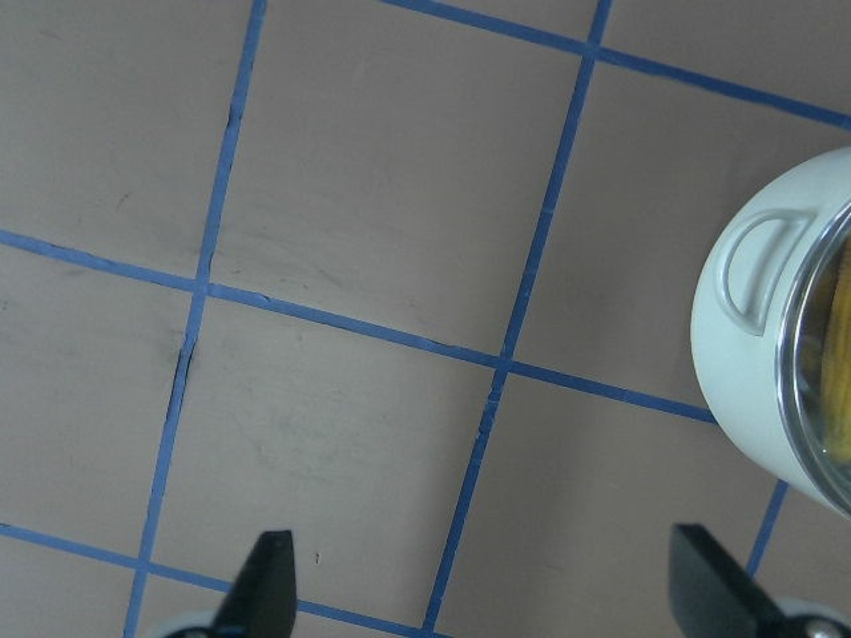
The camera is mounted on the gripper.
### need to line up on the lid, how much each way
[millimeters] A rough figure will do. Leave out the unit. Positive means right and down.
249, -11

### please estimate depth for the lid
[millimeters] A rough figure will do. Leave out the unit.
417

